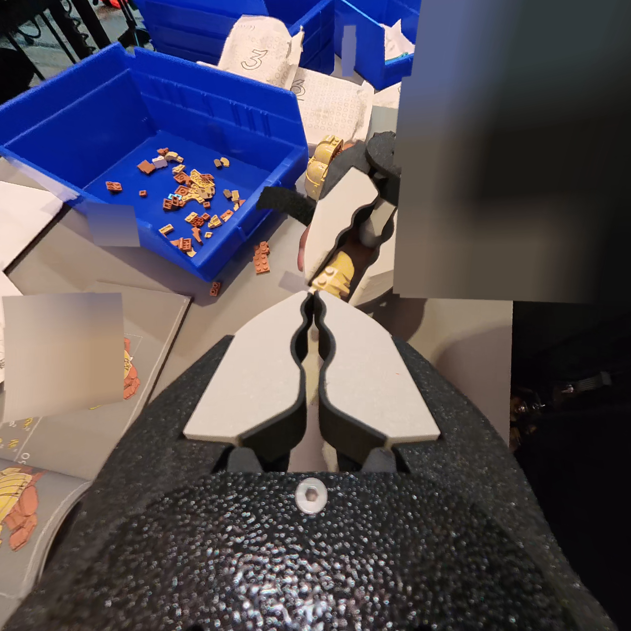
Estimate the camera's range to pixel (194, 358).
26.7 cm.
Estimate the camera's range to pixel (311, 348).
26.8 cm.
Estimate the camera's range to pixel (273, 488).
5.0 cm.
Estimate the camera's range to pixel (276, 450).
7.1 cm.
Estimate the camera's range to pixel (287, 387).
7.5 cm.
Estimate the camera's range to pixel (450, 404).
7.1 cm.
